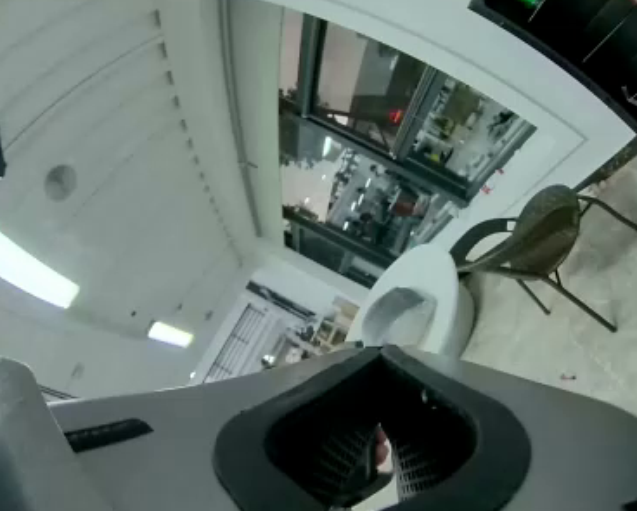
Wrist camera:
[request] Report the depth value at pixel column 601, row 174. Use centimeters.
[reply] Around 75 centimeters.
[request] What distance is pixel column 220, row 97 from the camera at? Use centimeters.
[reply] Around 198 centimeters.
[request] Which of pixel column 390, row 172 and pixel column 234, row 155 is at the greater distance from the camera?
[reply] Pixel column 234, row 155.
